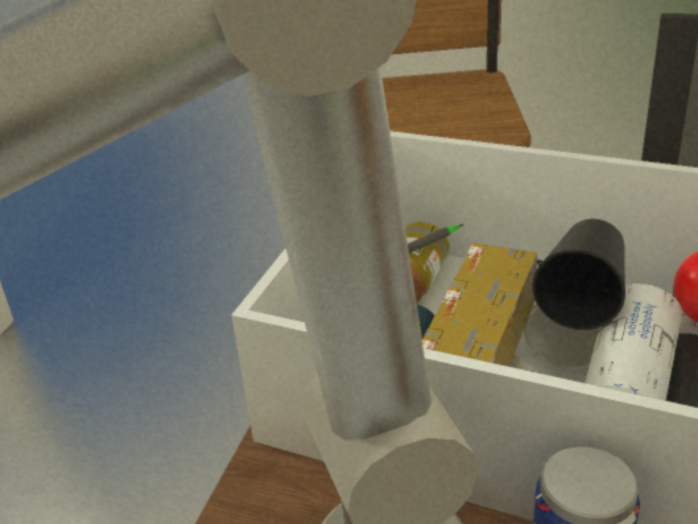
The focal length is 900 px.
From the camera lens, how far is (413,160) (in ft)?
3.759

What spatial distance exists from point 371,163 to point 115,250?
219.5cm

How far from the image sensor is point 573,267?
0.992m

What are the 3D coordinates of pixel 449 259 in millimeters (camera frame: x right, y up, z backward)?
(132, 3, -1200)

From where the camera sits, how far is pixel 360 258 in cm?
56.3

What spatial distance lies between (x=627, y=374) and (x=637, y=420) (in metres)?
0.127

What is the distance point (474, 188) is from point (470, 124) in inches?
39.50

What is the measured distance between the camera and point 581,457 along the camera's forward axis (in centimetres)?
74.5

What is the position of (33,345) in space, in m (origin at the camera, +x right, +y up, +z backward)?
(-0.807, -0.213, -2.270)

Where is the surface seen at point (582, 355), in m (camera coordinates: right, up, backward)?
(0.258, -0.104, -1.014)

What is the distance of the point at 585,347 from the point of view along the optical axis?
1.022 metres

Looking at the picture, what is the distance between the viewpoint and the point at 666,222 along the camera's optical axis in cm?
106.1

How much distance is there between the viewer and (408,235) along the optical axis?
1136 mm

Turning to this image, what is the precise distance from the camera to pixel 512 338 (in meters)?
0.916

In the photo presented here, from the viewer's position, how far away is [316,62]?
0.465 m
